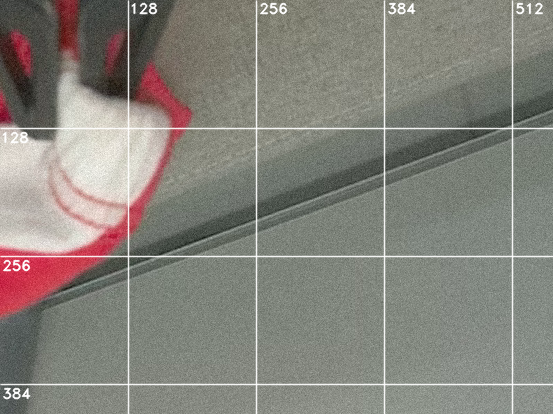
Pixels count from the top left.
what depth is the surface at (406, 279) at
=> 52.1 centimetres
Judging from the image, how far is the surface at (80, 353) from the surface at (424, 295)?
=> 25.8 centimetres
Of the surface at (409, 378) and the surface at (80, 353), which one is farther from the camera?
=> The surface at (80, 353)
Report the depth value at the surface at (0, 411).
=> 50.6 centimetres
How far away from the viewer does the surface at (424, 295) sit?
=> 50.4 centimetres
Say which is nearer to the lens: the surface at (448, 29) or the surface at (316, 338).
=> The surface at (448, 29)
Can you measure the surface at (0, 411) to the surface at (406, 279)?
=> 31.7 centimetres
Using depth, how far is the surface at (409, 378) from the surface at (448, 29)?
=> 23.0 centimetres
